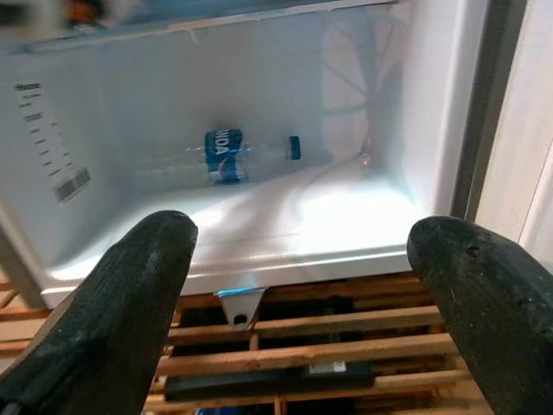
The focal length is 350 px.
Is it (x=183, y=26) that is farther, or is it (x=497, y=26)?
(x=183, y=26)

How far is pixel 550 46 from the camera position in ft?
0.536

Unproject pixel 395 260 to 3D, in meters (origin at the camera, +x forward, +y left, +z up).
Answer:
(0.312, -0.107, -0.052)

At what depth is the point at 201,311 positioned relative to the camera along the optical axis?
33.3cm

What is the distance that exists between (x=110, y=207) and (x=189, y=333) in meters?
0.198

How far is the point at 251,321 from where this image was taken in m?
0.302

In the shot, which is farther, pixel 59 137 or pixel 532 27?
pixel 59 137

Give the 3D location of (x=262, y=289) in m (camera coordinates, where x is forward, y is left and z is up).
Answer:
(0.324, 0.013, -0.080)

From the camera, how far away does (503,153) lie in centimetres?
20.4

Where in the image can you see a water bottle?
(234, 153)

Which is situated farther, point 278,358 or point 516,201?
point 278,358

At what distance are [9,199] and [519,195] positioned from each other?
0.370 m

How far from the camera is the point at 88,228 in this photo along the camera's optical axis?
14.76 inches

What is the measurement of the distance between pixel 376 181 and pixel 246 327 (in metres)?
0.217

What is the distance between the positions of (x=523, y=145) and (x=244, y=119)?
0.311 meters

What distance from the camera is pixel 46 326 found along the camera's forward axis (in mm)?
58

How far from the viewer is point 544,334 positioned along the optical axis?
0.184 ft

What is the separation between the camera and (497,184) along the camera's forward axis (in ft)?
0.700
